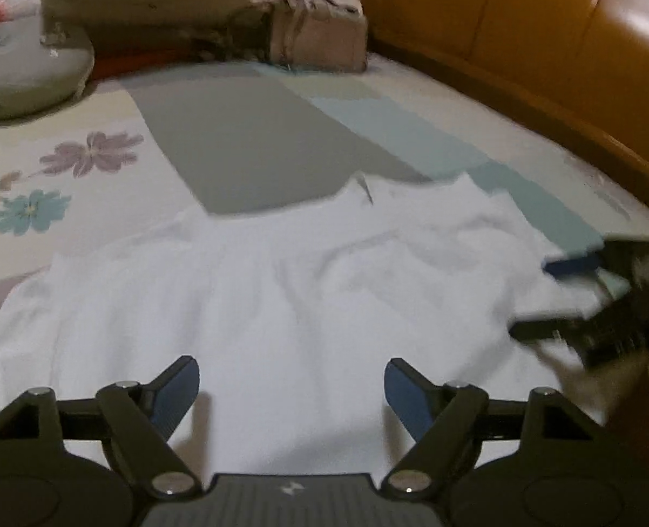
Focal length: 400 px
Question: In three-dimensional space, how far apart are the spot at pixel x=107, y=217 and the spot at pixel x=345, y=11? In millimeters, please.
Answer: About 680 mm

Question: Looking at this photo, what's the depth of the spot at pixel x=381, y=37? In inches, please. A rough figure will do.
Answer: About 40 in

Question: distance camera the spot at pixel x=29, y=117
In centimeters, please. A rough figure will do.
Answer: About 39 cm

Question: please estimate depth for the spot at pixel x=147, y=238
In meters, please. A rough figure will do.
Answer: About 0.25 m

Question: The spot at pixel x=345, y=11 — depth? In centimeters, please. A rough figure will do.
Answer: About 71 cm

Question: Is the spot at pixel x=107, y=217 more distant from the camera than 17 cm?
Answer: Yes

